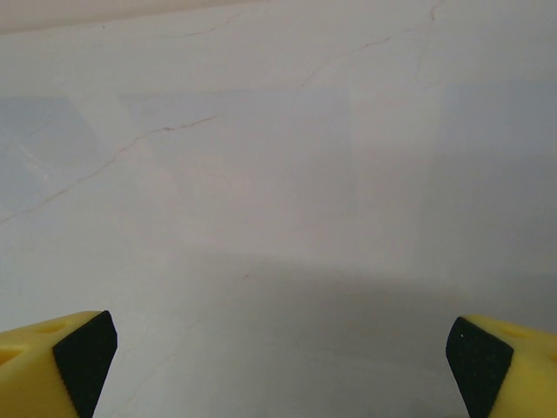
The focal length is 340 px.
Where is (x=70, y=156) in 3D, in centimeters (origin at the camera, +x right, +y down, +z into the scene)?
(-17.9, -4.6, 29.3)

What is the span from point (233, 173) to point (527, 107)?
0.193 m

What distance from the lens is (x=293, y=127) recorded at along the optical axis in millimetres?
251

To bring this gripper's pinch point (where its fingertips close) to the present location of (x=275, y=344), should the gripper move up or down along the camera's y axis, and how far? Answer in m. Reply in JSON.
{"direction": "down", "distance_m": 0.029}

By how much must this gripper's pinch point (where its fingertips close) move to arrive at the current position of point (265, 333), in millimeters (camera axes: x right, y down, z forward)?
(-7, 26, 69)

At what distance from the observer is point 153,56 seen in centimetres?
37.7

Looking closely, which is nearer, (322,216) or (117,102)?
(322,216)

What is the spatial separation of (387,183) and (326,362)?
107 mm

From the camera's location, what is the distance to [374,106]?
0.803ft

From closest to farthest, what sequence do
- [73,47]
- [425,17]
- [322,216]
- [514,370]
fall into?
[514,370]
[322,216]
[425,17]
[73,47]

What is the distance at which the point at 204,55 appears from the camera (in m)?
0.350

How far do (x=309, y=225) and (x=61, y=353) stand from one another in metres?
0.140

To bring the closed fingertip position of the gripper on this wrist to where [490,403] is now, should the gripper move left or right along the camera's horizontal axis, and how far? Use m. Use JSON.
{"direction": "right", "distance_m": 0.048}

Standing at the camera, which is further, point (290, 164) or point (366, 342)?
point (290, 164)

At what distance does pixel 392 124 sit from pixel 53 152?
0.942ft

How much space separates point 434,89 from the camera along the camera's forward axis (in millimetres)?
242

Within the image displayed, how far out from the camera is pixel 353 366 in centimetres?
14.6

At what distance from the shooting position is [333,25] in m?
0.328

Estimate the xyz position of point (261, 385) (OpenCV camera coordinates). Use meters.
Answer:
(-0.007, 0.078, 0.150)

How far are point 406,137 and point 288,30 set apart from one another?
7.71 inches

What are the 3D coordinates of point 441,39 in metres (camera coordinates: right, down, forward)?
(0.135, -0.138, 0.277)

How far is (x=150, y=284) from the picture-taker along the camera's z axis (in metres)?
0.195

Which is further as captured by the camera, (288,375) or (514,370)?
(288,375)

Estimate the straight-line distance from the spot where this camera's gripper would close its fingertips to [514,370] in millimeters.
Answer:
53

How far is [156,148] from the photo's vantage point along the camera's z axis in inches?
10.73

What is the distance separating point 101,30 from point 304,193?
432 millimetres

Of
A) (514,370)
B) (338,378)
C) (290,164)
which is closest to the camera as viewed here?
(514,370)
